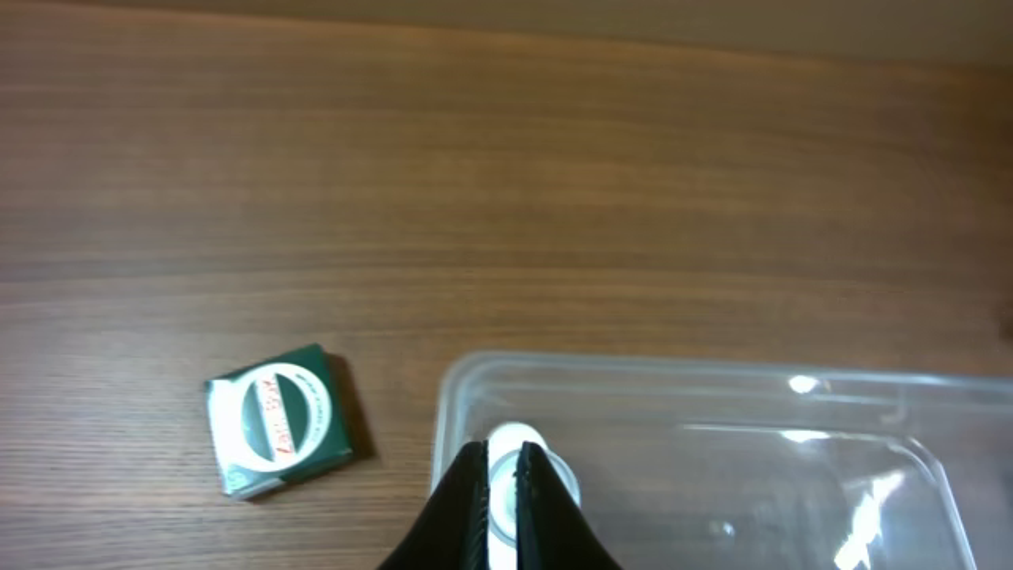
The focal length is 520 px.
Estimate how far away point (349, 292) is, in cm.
32.9
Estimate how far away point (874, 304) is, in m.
0.36
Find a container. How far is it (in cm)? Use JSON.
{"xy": [754, 466], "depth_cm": 30.4}
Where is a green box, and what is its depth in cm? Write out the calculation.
Location: (279, 434)
Edge pixels: (214, 443), (337, 402)
Span in the image = √((337 − 214)² + (443 − 402)²) = 130 px
Physical span ≈ 6.3 cm
Distance from the camera = focal length × physical span / span in the image = 520 × 6.3 / 130 = 25.2 cm
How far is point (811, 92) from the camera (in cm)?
45.0
